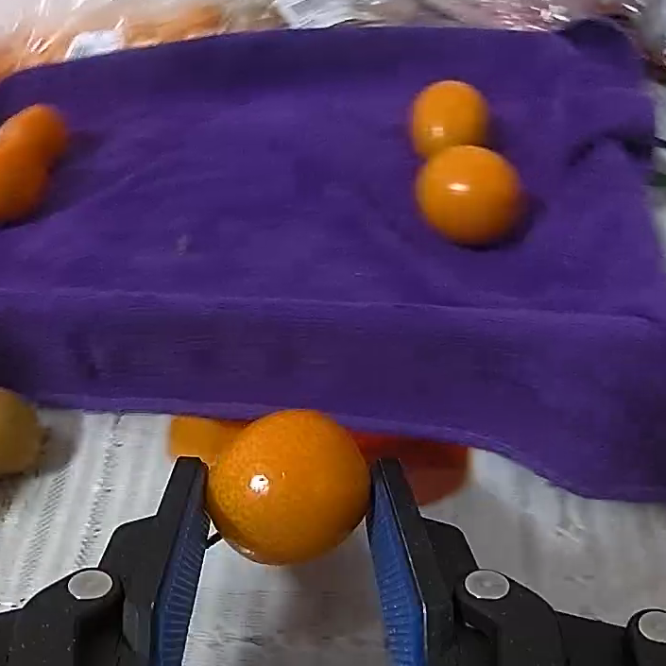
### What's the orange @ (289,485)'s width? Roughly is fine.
3 centimetres

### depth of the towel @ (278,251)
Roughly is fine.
20 centimetres

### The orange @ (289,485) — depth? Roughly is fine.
10 centimetres

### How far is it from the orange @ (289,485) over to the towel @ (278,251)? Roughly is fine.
11 centimetres

